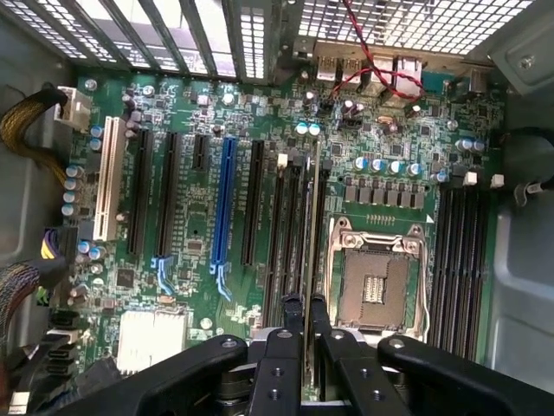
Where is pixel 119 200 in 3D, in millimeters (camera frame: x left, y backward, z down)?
(113, -245, -8)

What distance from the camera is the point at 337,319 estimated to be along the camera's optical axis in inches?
9.78

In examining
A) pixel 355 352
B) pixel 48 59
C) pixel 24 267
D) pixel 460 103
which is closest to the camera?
pixel 355 352

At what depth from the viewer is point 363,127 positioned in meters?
0.255

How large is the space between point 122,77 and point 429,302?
282mm

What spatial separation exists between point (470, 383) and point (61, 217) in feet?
0.861

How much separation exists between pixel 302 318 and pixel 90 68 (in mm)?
235

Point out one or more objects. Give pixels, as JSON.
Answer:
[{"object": "ram", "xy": [309, 217]}]

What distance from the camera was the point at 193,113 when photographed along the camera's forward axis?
0.817 feet

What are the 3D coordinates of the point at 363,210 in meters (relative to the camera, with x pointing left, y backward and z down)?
(-0.064, -0.253, -0.001)

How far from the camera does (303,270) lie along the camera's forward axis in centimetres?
24.8

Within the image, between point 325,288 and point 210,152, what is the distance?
0.130 m

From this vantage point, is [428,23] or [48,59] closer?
[428,23]

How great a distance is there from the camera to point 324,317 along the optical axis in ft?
0.435

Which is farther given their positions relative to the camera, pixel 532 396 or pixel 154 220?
pixel 154 220

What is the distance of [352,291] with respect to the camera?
9.86 inches

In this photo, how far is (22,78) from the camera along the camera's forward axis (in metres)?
0.203

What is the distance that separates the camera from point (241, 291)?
24.9 centimetres
